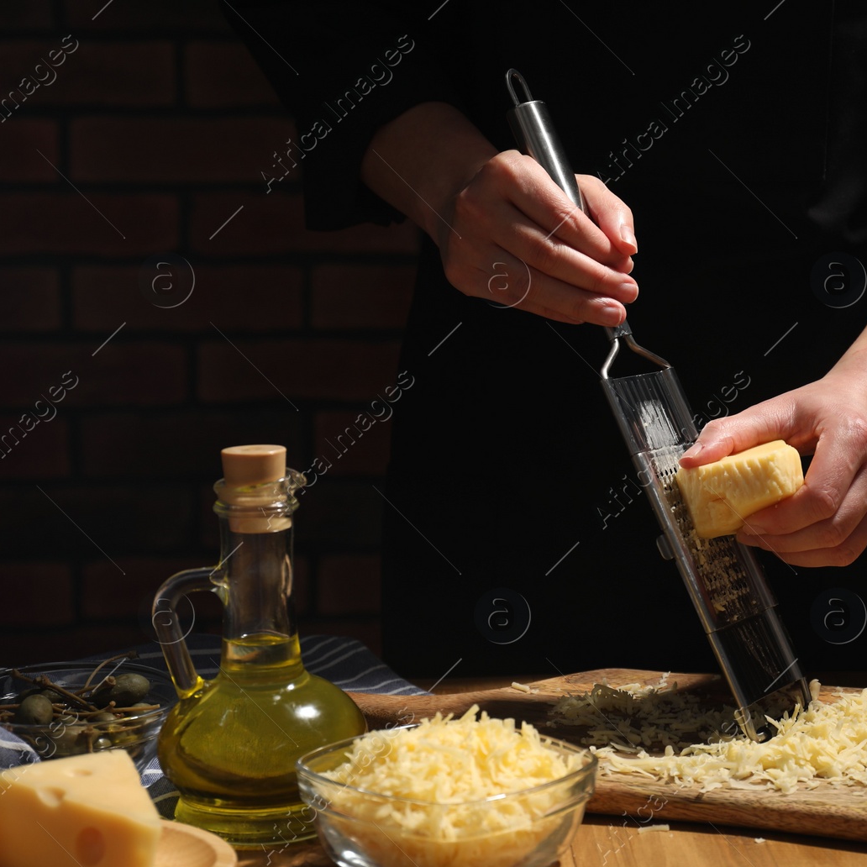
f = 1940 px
[request] How far off is the grated cheese pile at 775,761 from the wooden cutting board at 809,809? (in meters)
[reply] About 0.049 meters
[request] How far off is the metal grater at 657,466 from the cork stopper at 246,481? (in meters)
[reply] About 0.222 meters
[request] How far off is the block of cheese at 738,486 from the glass oil bottle at 254,671? (in meters)
[reply] About 0.253 meters
[request] Ignore everything else; how wide is the cork stopper at 246,481? (in meters)
[reply] About 0.029 meters
[request] Before the grasp: does the glass oil bottle fit within a 0.1 meters grip aperture?
[reply] Yes
[request] What distance is the grated cheese pile at 775,761 from the camera at? (in meters)
[reply] About 0.962 meters
[request] Please tell me the depth of the block of cheese at 738,486 as seen from the camera. (in meters)
[reply] About 0.973 meters
